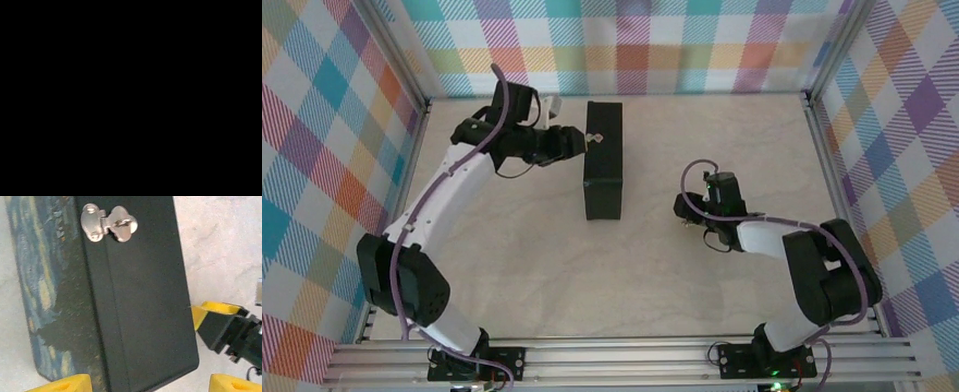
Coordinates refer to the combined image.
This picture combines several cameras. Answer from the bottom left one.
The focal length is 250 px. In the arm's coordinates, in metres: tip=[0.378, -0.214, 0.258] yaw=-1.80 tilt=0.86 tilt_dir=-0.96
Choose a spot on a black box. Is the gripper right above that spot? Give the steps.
Black box: at (134, 287)
Where the gripper would land: (21, 350)
Offset right in the image ≈ 0.033 m
Offset up in the image ≈ 0.050 m
Image right, in the arm's axes = (cos(yaw), sin(yaw)) = (cos(-1.80), sin(-1.80)) = (-0.227, -0.974)
Image up, in the arm's axes = (-sin(yaw), cos(yaw)) = (0.974, -0.227)
Move = offset right × image right + offset up × image up = 0.033 × (-0.227, -0.974) + 0.050 × (0.974, -0.227) = (0.041, -0.043) m
New position = tip + move = (0.378, -0.214) + (0.041, -0.043) = (0.419, -0.257) m
Distance to move = √(0.041² + (-0.043)²) = 0.059 m
Lined up (within 0.02 m)? 0.059 ≥ 0.02, so no
